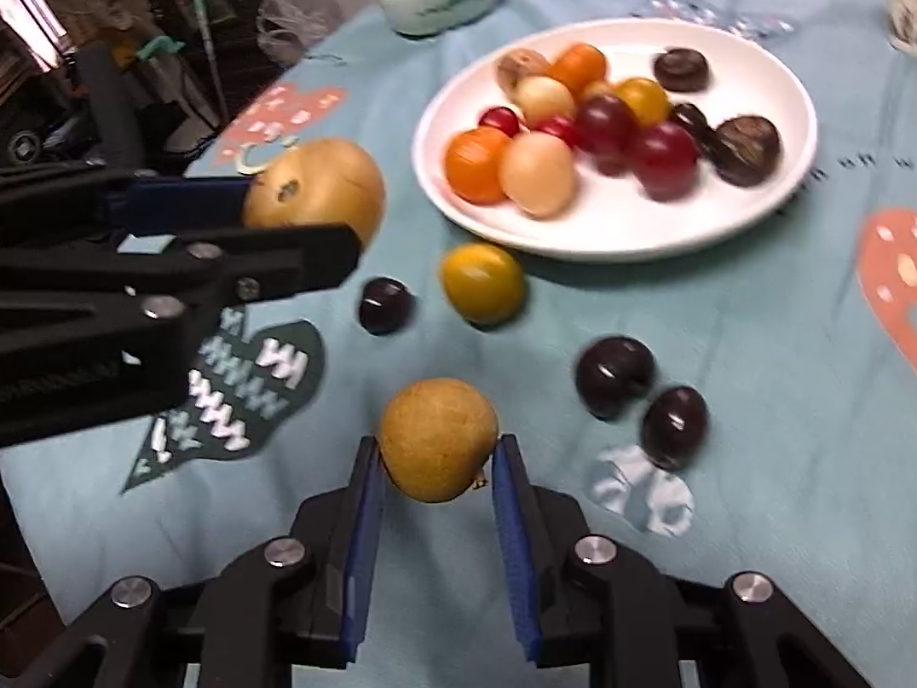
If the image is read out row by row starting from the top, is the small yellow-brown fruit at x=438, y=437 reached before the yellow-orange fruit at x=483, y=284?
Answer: no
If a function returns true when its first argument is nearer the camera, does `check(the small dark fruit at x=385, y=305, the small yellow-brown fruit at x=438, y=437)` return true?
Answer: no
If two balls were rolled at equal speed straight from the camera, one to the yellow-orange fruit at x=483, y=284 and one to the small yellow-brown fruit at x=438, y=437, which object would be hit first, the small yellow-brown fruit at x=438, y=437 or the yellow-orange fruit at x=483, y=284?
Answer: the small yellow-brown fruit
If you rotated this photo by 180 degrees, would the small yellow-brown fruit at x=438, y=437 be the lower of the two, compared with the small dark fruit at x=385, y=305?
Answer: no
